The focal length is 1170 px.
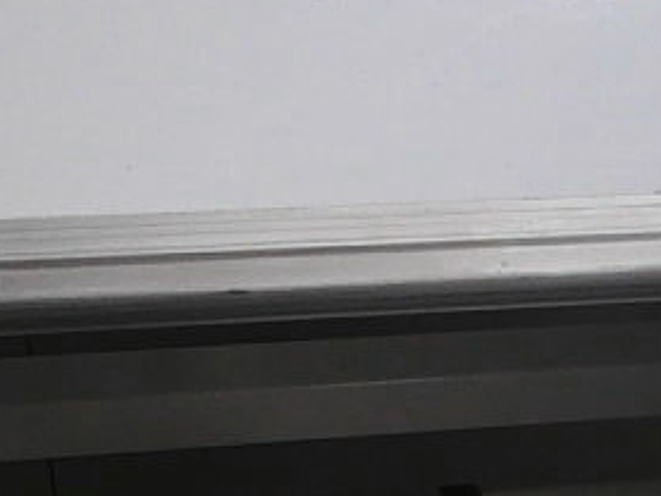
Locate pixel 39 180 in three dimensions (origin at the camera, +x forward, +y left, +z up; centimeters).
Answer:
(24.6, 5.9, 1.4)

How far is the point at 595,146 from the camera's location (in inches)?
10.03

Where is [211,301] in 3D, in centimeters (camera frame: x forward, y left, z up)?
(23.7, 2.4, -1.1)

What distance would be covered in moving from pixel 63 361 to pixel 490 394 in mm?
102

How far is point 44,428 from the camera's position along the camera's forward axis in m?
0.273

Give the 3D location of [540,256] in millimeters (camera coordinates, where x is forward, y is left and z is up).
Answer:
(245, -44, -2)

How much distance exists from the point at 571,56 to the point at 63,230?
0.378ft

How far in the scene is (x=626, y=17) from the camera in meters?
0.261

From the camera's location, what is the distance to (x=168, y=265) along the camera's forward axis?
24.0 cm

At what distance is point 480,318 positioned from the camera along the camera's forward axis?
25.4 centimetres

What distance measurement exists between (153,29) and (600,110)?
98 millimetres

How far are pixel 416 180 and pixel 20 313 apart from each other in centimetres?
8.5

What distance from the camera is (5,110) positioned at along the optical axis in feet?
0.815

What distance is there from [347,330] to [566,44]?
0.262 feet

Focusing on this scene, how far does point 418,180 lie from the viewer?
25.1 centimetres

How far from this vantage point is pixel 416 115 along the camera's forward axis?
9.99 inches

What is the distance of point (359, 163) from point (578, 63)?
0.054 m

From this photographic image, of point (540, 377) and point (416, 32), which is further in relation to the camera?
point (540, 377)

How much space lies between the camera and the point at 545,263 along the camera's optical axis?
9.59 inches
